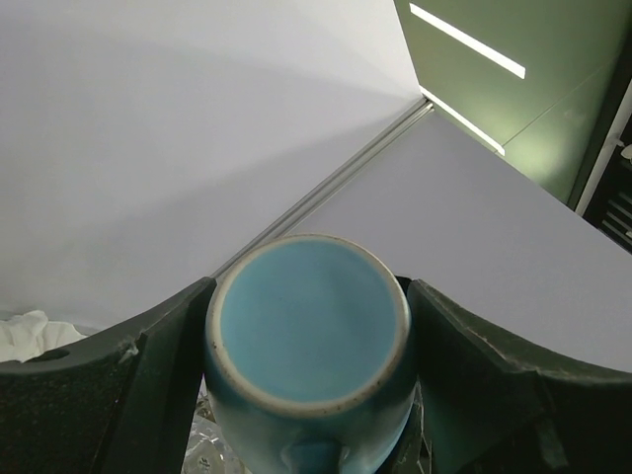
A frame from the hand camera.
In the left-right direction, the light blue cup is displaced from the claw by 0.002 metres to the right.
The camera is separated from the light blue cup by 0.100 metres.
